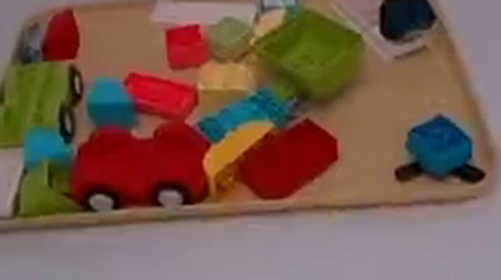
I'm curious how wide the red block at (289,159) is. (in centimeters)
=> roughly 4.3 cm
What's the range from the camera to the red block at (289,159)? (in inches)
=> roughly 21.1 in
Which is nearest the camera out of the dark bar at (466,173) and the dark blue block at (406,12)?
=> the dark bar
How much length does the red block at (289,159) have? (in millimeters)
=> roughly 67 mm
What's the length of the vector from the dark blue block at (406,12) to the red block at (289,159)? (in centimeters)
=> roughly 16.1 cm
